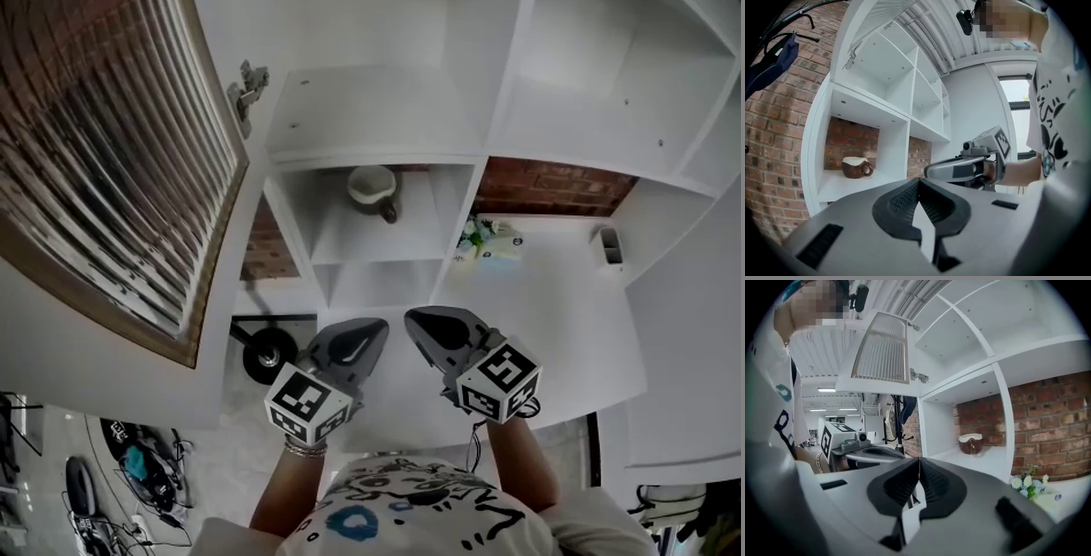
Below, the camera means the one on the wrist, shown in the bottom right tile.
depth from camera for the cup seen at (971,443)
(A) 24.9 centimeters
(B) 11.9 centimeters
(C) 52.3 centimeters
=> (A)
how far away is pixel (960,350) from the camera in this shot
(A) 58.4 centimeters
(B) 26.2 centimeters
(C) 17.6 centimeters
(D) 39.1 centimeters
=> (D)
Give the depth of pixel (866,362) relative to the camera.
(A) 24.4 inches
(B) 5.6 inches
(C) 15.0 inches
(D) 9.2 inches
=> (D)
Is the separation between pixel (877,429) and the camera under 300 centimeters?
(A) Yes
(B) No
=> (A)
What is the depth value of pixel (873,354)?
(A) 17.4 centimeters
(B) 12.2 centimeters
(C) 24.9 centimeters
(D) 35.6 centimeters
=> (C)
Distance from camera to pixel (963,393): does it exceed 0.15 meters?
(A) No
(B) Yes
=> (B)
